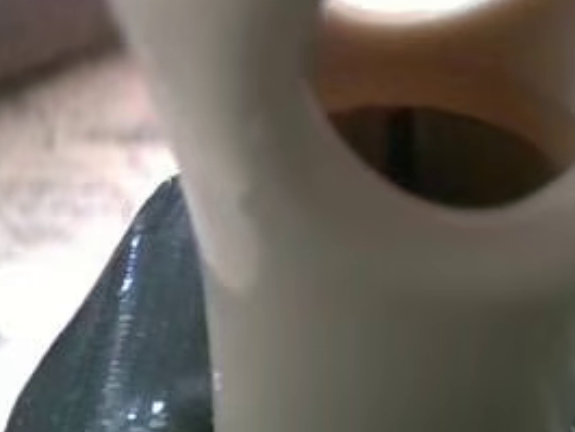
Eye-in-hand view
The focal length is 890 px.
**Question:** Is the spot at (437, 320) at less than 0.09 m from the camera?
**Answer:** Yes

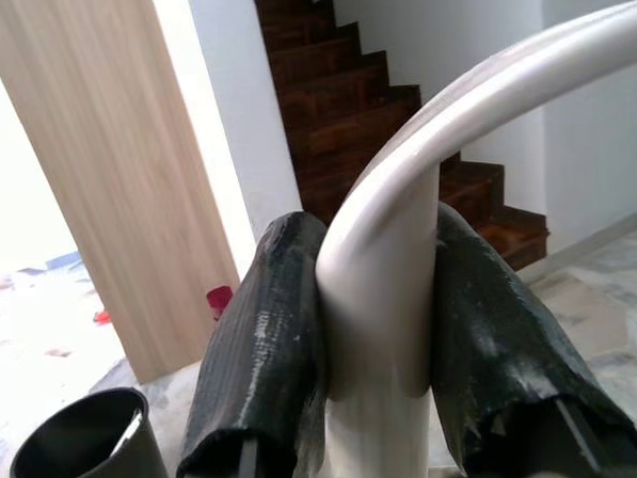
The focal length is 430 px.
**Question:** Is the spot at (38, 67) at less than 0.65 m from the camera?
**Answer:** No

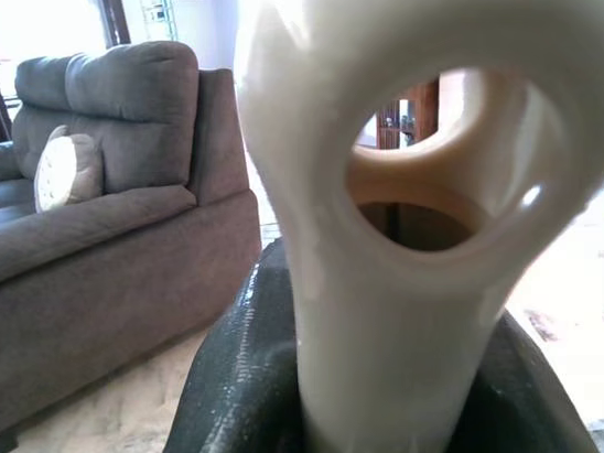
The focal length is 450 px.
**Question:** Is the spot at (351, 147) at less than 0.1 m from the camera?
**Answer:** Yes

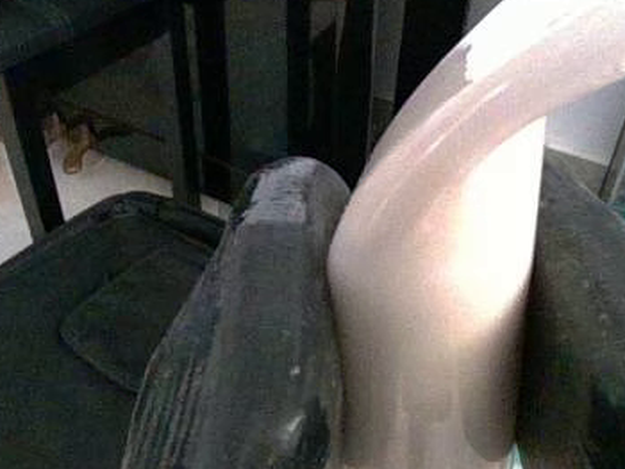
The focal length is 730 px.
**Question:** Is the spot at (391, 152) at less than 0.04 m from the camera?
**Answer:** No

